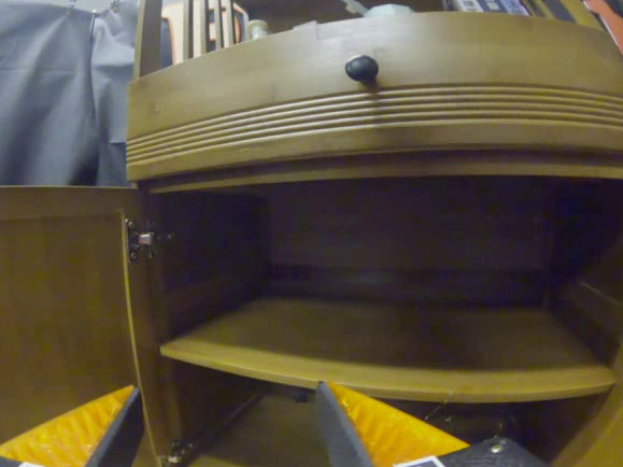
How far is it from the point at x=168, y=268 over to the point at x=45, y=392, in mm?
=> Around 271 millimeters.
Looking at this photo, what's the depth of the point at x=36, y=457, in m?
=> Around 0.055 meters.
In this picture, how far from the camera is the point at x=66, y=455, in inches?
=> Around 2.4 inches.
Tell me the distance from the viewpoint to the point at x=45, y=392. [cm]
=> Around 27.0 centimeters.
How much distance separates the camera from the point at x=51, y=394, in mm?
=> Around 276 millimeters.
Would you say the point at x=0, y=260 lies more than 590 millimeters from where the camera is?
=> No.
